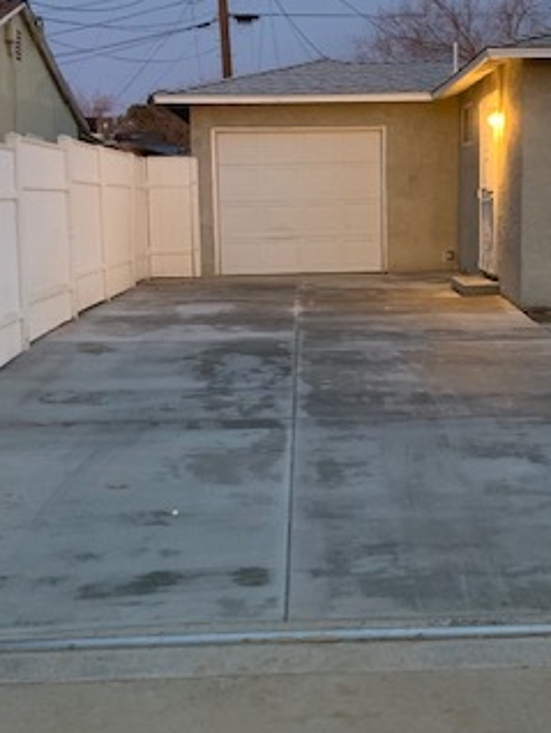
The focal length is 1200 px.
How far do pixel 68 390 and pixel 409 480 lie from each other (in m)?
3.78

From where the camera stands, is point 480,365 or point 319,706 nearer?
point 319,706

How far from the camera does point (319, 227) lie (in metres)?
20.1

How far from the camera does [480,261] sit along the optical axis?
57.9 feet

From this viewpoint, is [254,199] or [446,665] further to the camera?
[254,199]

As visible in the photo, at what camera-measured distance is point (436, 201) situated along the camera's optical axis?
1995cm

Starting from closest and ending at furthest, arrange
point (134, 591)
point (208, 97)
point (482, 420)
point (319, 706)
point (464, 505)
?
1. point (319, 706)
2. point (134, 591)
3. point (464, 505)
4. point (482, 420)
5. point (208, 97)

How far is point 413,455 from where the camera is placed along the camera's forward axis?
7.51 meters

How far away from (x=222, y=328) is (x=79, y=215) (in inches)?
96.3

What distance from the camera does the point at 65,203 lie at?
13531 mm

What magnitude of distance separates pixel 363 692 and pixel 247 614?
0.86 metres

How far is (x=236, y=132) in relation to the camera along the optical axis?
19.9 meters

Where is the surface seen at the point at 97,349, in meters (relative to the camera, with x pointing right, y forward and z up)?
(-1.72, 11.86, 0.17)

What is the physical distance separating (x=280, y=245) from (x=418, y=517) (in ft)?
46.6

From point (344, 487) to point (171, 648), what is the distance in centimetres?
229

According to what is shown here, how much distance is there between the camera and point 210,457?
760cm

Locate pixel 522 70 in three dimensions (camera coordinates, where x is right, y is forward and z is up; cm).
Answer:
(295, 1410, 354)

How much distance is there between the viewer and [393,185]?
2002cm

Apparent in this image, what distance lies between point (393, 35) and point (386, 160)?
96.8ft

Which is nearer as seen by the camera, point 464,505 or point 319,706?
point 319,706

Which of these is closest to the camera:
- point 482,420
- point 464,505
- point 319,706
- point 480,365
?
point 319,706

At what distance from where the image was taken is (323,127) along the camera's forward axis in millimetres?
19868

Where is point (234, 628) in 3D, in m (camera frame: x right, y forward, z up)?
(-0.16, 4.91, -1.05)
